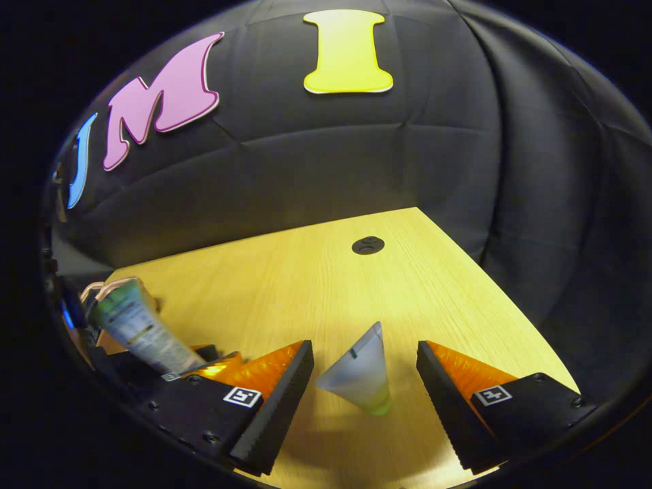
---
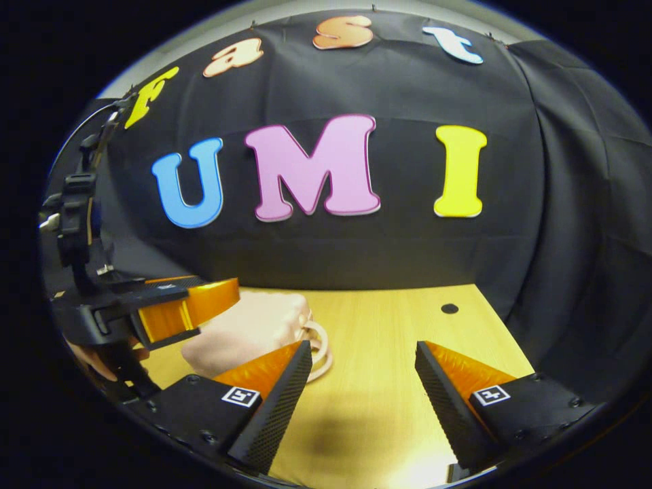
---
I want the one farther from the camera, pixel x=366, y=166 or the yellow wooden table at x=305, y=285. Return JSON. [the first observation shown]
{"value": "pixel x=366, y=166"}

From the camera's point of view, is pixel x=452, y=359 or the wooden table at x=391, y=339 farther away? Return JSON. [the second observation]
{"value": "wooden table at x=391, y=339"}

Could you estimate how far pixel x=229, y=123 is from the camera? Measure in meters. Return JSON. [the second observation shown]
{"value_m": 0.508}

